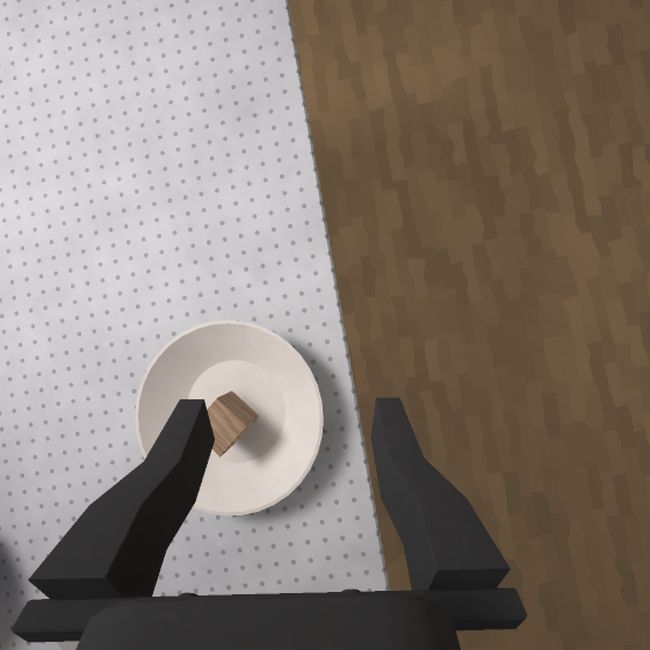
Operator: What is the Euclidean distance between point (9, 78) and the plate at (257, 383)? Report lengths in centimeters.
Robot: 41.0 centimeters.
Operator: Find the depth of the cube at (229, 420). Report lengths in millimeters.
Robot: 268 millimeters.
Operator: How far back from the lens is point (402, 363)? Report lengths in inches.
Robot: 48.2 inches.
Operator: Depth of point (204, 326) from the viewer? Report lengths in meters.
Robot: 0.286 meters.
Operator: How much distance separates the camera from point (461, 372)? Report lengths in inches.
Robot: 47.4 inches.
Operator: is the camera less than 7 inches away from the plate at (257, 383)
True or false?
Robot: False.
